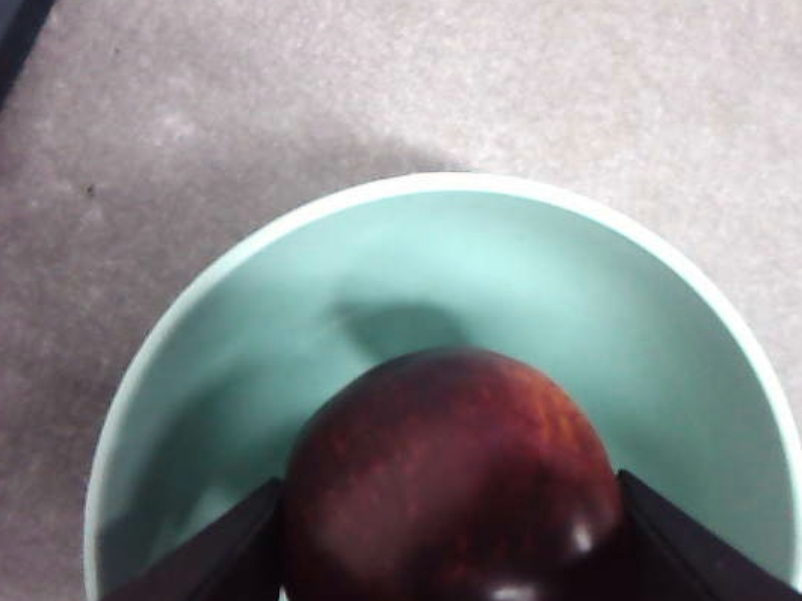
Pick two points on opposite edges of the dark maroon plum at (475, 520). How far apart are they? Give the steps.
Real size ≈ 5.2 cm
Edges: (286, 520), (623, 520)
Apparent size = 623 − 286 = 337 px
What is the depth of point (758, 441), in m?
0.13
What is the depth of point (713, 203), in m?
0.18
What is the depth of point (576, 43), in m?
0.18
